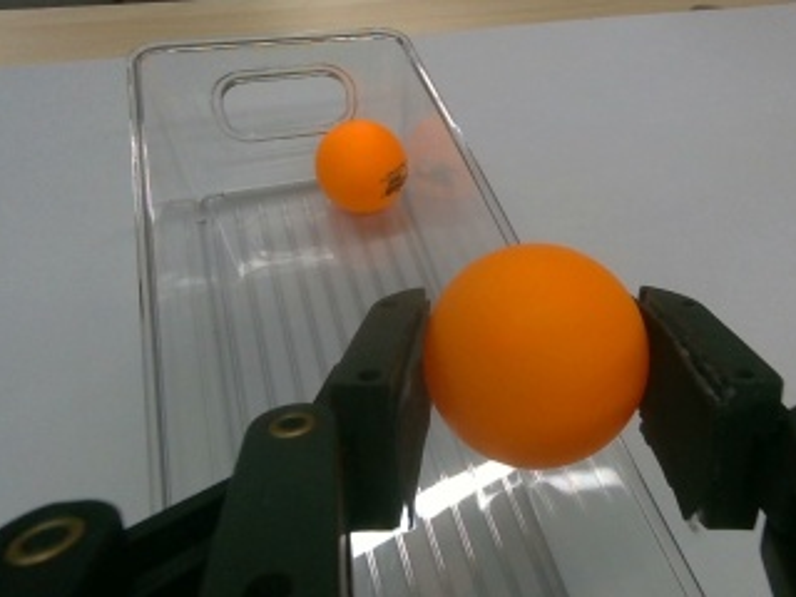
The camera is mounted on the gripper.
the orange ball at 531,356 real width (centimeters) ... 3.4
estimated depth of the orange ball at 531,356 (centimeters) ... 7.1
